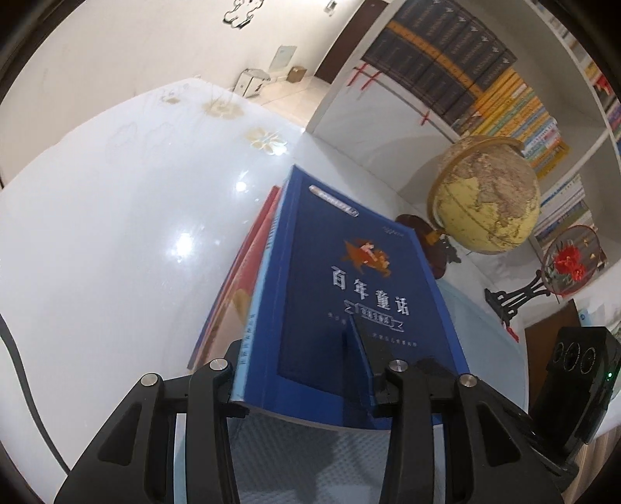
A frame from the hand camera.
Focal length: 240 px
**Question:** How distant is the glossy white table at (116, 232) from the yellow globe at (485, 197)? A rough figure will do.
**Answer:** Estimated: 0.42 meters.

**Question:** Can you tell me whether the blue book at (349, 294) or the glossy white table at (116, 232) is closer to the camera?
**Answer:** The blue book sits closer.

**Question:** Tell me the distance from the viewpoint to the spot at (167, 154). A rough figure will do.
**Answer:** It's 0.26 meters away.

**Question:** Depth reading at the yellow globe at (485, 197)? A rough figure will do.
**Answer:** 0.23 meters or so.

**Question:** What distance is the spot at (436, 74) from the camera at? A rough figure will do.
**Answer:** Its depth is about 0.29 meters.

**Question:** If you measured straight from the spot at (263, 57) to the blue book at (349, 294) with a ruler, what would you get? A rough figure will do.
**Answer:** Approximately 2.72 meters.

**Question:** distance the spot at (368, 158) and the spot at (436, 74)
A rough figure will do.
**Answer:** ~0.23 meters

